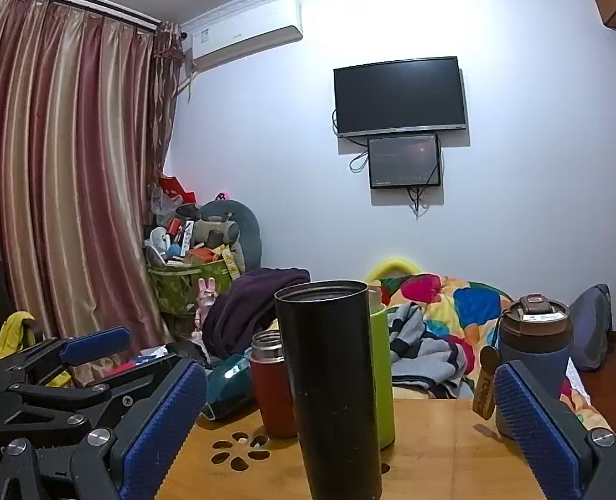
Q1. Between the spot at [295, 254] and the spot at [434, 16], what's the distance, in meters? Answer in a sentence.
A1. In the real scene, the spot at [295, 254] and the spot at [434, 16] are separated by 1.772 m, point to point.

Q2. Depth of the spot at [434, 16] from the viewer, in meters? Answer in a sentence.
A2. Measured from the camera, the spot at [434, 16] is 1.627 m away.

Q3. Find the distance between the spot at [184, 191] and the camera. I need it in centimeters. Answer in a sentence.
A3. The depth of the spot at [184, 191] is 233.1 cm.

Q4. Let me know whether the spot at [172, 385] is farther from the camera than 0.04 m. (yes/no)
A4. yes

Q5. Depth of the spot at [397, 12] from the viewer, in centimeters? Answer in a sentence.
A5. The estimated depth of the spot at [397, 12] from the camera is 170.9 cm.

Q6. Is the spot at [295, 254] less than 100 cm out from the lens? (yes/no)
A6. no

